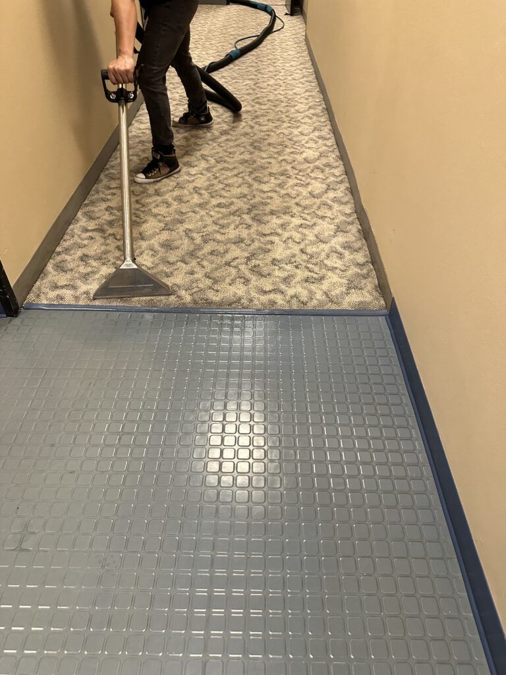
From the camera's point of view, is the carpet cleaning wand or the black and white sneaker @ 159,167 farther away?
Of the black and white sneaker @ 159,167 and the carpet cleaning wand, the one farther from the camera is the black and white sneaker.
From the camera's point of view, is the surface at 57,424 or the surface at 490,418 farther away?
Of the surface at 490,418 and the surface at 57,424, the one farther from the camera is the surface at 57,424.
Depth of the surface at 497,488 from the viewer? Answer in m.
From the look of it, the surface at 497,488 is 2.11 metres from the camera.
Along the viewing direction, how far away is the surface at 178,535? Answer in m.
The camera is separated from the surface at 178,535 by 2.30 metres.
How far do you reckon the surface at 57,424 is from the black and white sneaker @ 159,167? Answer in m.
distance from the surface at 57,424 to the black and white sneaker @ 159,167 is roughly 1.66 metres
